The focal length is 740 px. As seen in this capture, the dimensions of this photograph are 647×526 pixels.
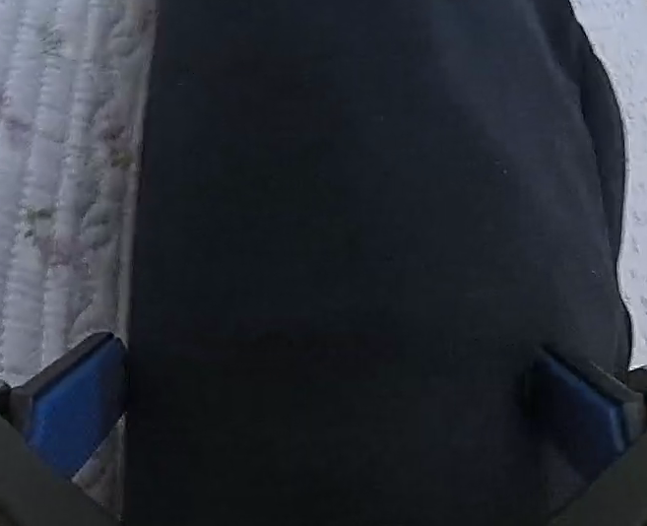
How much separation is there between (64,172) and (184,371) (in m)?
0.080

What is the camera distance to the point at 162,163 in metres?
0.169

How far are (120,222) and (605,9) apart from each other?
2.277 feet

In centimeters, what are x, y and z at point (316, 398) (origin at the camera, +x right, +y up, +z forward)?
(-0.1, -2.7, 14.3)

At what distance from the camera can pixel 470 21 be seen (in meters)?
0.185

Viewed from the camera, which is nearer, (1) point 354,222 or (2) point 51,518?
(2) point 51,518

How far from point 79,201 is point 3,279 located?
0.035m

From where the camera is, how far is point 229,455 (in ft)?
0.460

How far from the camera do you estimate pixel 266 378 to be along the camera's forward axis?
0.144m

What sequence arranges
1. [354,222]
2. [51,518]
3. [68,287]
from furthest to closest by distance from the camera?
[68,287], [354,222], [51,518]

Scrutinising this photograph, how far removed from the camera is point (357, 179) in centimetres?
16.0

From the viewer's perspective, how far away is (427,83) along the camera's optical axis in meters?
0.165

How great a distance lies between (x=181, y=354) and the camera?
0.490ft

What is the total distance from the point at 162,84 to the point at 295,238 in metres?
0.056

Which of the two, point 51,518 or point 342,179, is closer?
point 51,518

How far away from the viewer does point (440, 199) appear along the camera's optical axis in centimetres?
16.1

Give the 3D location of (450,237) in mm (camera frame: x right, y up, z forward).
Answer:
(27, 5, 158)

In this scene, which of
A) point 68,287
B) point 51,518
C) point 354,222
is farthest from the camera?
point 68,287

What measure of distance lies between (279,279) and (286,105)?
1.59 inches

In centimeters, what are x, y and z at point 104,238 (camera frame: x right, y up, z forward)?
(-6.2, 0.6, 20.4)

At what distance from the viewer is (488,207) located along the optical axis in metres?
0.163
